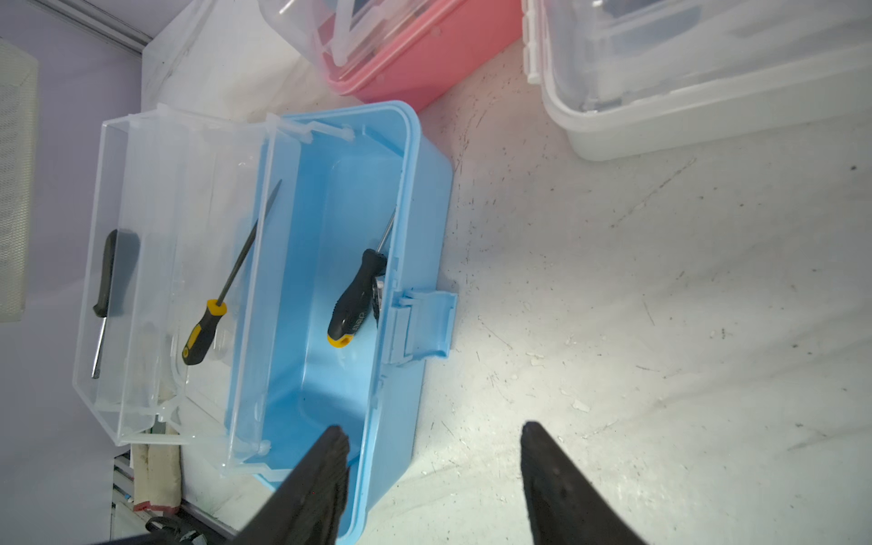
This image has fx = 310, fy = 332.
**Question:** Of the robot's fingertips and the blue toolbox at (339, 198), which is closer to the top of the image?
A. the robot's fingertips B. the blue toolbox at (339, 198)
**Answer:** B

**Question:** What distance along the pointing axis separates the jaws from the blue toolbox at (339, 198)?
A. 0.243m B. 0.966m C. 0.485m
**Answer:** A

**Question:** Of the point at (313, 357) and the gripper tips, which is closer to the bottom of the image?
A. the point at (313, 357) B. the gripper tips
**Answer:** B

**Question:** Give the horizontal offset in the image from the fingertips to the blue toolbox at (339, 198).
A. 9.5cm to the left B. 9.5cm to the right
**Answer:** A

